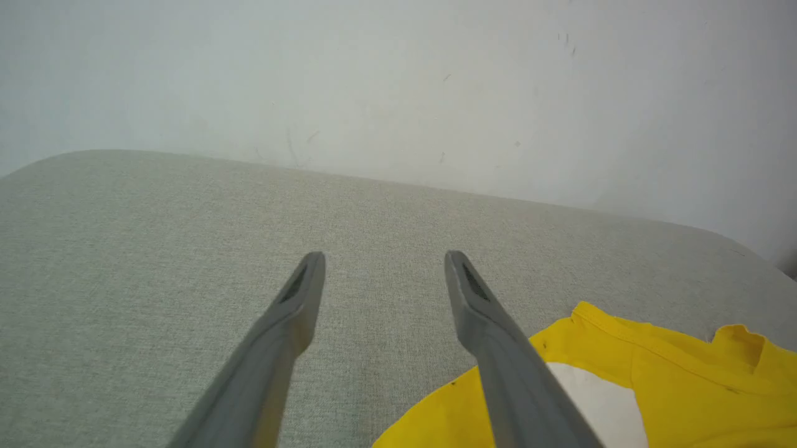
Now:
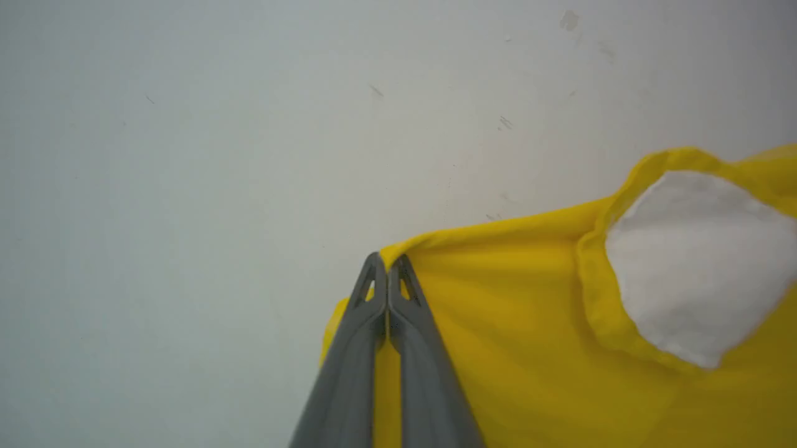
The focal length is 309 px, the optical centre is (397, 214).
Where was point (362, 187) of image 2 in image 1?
out of view
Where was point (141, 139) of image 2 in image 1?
out of view
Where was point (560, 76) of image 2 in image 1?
out of view
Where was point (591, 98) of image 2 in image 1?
out of view
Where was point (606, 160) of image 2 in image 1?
out of view
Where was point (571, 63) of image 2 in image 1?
out of view
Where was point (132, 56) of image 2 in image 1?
out of view
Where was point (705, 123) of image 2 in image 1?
out of view
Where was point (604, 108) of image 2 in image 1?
out of view
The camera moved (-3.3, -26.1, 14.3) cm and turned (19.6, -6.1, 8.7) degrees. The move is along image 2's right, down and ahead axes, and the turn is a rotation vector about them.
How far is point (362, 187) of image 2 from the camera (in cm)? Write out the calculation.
Same point in image 1: out of view, so can't triangulate
Depth by eye ≈ 29.5 cm
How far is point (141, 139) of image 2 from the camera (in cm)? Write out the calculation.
Same point in image 1: out of view, so can't triangulate
Depth by eye ≈ 28.9 cm
